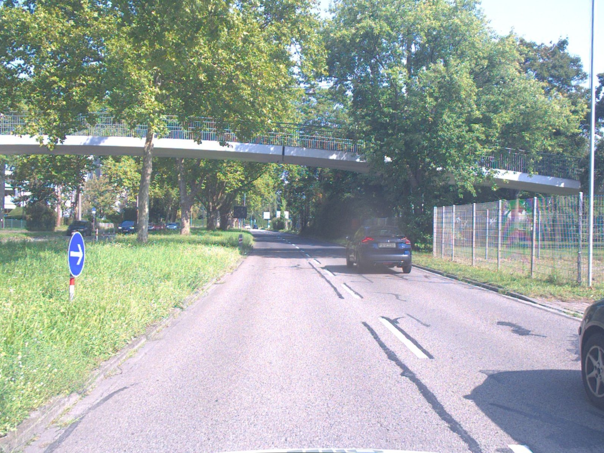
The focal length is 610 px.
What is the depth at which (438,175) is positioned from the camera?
2887 cm

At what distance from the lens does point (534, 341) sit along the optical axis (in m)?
8.35

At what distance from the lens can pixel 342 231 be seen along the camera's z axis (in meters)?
54.9

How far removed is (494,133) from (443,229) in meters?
4.97

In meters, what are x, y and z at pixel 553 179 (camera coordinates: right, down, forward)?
(14.44, -2.58, 34.93)

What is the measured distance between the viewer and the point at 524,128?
2677 centimetres

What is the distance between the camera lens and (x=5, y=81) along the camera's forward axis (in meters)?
21.0

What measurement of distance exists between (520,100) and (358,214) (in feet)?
98.8

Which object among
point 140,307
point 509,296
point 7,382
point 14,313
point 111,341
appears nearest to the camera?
point 7,382

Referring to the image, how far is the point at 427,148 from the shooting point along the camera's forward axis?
90.6 feet

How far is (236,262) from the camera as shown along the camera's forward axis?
984 inches

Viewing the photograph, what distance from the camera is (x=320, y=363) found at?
6.93 m

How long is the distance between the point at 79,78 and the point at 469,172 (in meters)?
16.5

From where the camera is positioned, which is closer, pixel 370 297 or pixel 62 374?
pixel 62 374

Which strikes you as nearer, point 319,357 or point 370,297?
point 319,357

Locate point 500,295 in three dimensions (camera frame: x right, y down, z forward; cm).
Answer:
(446, 148, 1367)

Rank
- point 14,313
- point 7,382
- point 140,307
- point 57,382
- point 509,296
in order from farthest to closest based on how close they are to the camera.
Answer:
point 509,296, point 140,307, point 14,313, point 57,382, point 7,382

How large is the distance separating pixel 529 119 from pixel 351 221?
2790 centimetres

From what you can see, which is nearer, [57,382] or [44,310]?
[57,382]

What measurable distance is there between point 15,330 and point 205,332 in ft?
11.0

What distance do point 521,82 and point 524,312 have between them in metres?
17.3

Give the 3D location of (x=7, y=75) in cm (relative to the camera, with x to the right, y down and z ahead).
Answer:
(-1037, -508, 2148)

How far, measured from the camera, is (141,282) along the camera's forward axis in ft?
38.2
